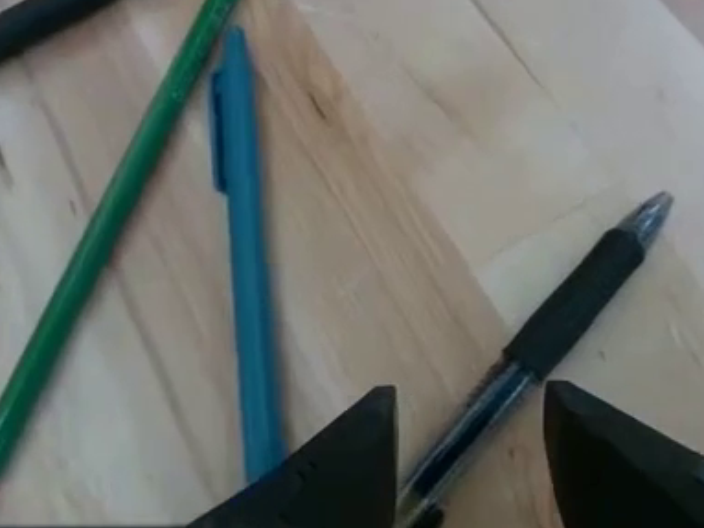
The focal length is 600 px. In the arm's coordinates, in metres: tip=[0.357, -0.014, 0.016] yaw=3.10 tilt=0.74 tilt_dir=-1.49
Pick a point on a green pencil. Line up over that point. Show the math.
Green pencil: pixel (4, 429)
Spot straight below the gripper: (470, 432)
Error right in the picture: about -0.112 m
Error up in the picture: about 0.002 m
Picture right, in the arm's axes = (cos(yaw), sin(yaw)) = (cos(3.10), sin(3.10)) = (-0.999, 0.042)
Picture up, in the arm's axes = (-sin(yaw), cos(yaw)) = (-0.042, -0.999)
Move = error right * picture right + error up * picture up = -0.112 * (-0.999, 0.042) + 0.002 * (-0.042, -0.999) = (0.112, -0.007) m
New position = tip + move = (0.357, -0.014) + (0.112, -0.007) = (0.469, -0.021) m
Length of the move = sqrt(0.112^2 + (-0.007)^2) = 0.112 m
Lined up to begin with (within 0.02 m)? 0.112 >= 0.02, so no
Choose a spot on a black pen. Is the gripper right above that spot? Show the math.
Black pen: pixel (556, 328)
Spot straight below the gripper: (470, 432)
Error right in the picture: about 0.020 m
Error up in the picture: about 0.023 m
Picture right, in the arm's axes = (cos(yaw), sin(yaw)) = (cos(3.10), sin(3.10)) = (-0.999, 0.042)
Picture up, in the arm's axes = (-sin(yaw), cos(yaw)) = (-0.042, -0.999)
Move = error right * picture right + error up * picture up = 0.020 * (-0.999, 0.042) + 0.023 * (-0.042, -0.999) = (-0.021, -0.022) m
New position = tip + move = (0.357, -0.014) + (-0.021, -0.022) = (0.336, -0.036) m
Length of the move = sqrt((-0.021)^2 + (-0.022)^2) = 0.030 m
Lined up (within 0.02 m)? 0.030 >= 0.02, so no
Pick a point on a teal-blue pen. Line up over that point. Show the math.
Teal-blue pen: pixel (232, 91)
Spot straight below the gripper: (470, 432)
Error right in the picture: about -0.063 m
Error up in the picture: about 0.095 m
Picture right, in the arm's axes = (cos(yaw), sin(yaw)) = (cos(3.10), sin(3.10)) = (-0.999, 0.042)
Picture up, in the arm's axes = (-sin(yaw), cos(yaw)) = (-0.042, -0.999)
Move = error right * picture right + error up * picture up = -0.063 * (-0.999, 0.042) + 0.095 * (-0.042, -0.999) = (0.059, -0.098) m
New position = tip + move = (0.357, -0.014) + (0.059, -0.098) = (0.416, -0.112) m
Length of the move = sqrt(0.059^2 + (-0.098)^2) = 0.114 m
Lined up to begin with (within 0.02 m)? 0.114 >= 0.02, so no
